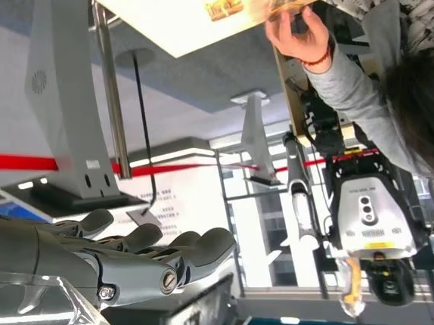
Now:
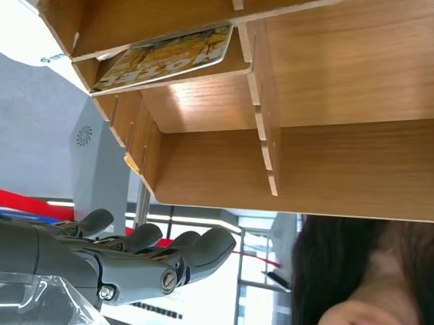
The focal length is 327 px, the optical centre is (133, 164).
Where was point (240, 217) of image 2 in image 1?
[211, 140]
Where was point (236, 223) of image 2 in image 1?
[208, 147]
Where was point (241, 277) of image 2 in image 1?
[226, 196]
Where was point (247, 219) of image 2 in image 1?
[219, 140]
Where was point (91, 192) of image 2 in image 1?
[65, 139]
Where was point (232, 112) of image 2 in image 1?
out of view
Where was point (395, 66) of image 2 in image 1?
out of view
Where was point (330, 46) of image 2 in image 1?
out of view
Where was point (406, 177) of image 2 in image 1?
out of view
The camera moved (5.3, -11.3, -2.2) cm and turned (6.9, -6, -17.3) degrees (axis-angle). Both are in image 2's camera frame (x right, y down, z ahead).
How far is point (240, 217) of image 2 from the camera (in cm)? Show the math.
Match in image 1: (211, 140)
Lens distortion: small
With the camera's turn undone = (211, 140) rotated by (-6.9, 6, 17.3) degrees = (246, 209)
Parallax in y = 209 - 217 = -8 px, too small to triangulate
Estimated depth ≈ 522.9 cm
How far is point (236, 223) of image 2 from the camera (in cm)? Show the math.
Match in image 1: (208, 147)
Lens distortion: small
With the camera's turn undone = (208, 147) rotated by (-6.9, 6, 17.3) degrees = (241, 215)
Parallax in y = 215 - 223 = -8 px, too small to triangulate
Estimated depth ≈ 519.5 cm
